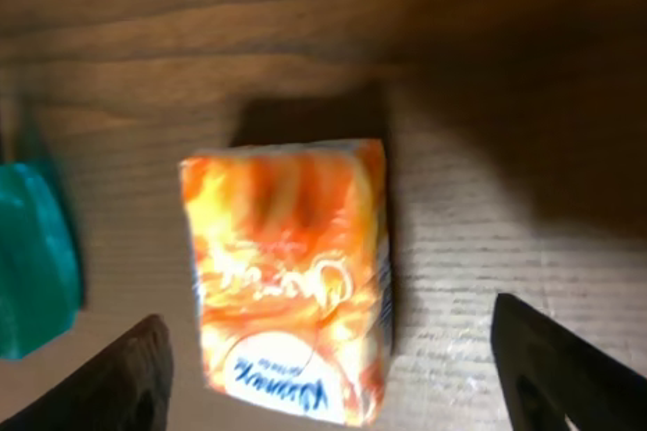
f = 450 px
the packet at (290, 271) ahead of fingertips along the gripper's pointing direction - 21 mm
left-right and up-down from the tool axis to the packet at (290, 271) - 6 mm left / 3 mm up
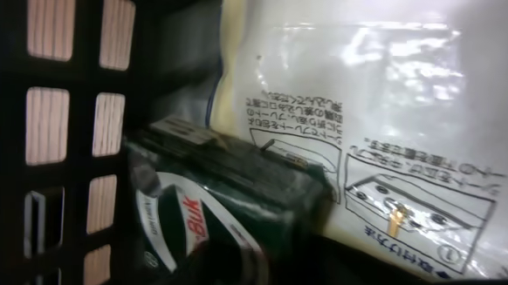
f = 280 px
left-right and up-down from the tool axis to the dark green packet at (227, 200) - 7 mm left / 24 mm up
